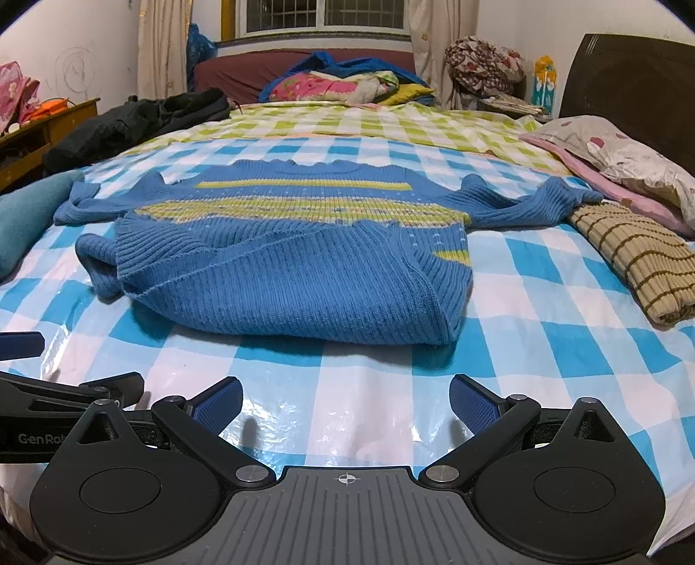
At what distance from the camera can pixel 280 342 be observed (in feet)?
0.68

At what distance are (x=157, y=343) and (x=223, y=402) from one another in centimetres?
12.5

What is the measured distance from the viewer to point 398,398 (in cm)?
17.9

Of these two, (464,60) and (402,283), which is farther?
(464,60)

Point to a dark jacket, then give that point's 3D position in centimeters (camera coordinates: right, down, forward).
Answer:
[130, 122], at (-63.6, -51.7, 68.2)

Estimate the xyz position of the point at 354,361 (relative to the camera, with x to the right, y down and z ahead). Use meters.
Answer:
(0.004, 0.037, 0.195)

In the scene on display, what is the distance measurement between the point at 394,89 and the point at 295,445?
200.4cm

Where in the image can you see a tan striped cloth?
(639, 256)

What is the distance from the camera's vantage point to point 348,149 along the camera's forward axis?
56.8 cm

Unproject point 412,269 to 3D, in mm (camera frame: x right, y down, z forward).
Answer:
(40, -19, 197)

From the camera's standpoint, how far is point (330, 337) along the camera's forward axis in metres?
0.20

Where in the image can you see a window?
[321, 17]

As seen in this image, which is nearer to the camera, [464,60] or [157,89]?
[464,60]

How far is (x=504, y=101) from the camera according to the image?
132.6 centimetres

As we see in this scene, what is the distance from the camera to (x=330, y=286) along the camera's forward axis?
8.11 inches

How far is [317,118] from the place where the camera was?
2.700 feet

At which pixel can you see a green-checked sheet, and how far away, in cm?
[369, 122], 80.5 cm

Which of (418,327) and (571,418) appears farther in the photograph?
(418,327)

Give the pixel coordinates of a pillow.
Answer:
(626, 160)

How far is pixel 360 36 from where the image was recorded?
1.76 meters

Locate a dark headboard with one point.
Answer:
(639, 82)

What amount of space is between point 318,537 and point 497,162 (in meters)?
0.76

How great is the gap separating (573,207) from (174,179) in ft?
1.94
